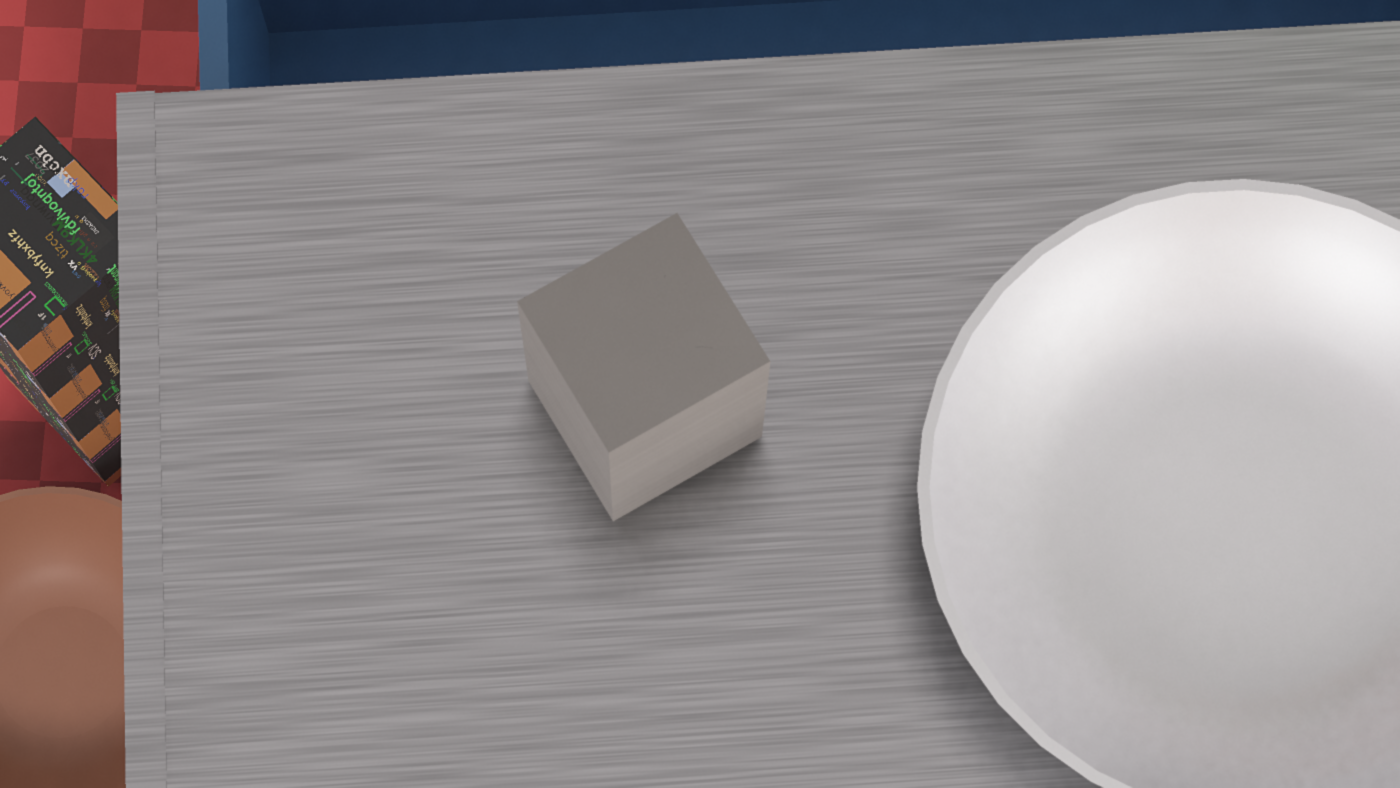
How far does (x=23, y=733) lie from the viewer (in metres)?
1.339

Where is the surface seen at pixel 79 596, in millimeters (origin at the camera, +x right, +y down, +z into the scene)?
(-275, 90, 1356)

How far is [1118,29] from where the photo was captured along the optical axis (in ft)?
3.178

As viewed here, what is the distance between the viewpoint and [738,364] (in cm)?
72.2

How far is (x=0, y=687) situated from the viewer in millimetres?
1345

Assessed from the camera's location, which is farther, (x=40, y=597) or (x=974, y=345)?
(x=40, y=597)

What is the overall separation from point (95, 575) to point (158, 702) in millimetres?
608

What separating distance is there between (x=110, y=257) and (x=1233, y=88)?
531mm

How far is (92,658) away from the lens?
1.349 metres

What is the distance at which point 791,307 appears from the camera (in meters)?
0.794

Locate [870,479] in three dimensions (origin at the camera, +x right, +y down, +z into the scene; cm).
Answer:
(4.3, 2.2, 78.1)

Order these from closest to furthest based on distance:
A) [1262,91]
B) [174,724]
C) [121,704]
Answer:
[174,724] → [1262,91] → [121,704]

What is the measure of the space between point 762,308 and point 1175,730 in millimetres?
151

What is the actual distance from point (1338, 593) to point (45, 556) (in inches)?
28.97

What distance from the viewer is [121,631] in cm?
135.2

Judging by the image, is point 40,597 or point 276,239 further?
point 40,597

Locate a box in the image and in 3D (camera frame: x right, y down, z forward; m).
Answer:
(61,294), at (-0.247, -0.039, 1.187)

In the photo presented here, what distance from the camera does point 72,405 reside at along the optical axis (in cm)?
126.8
